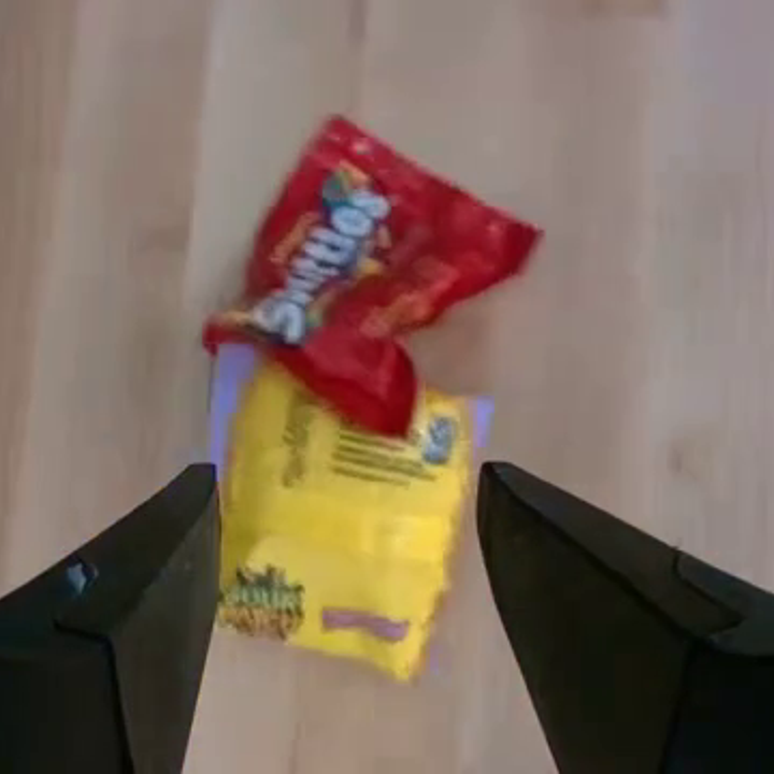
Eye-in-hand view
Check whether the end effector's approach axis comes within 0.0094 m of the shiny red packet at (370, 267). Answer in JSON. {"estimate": false}
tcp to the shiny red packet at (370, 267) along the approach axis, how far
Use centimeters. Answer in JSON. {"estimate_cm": 9.1}
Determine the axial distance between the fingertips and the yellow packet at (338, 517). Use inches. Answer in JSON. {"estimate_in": 2.4}
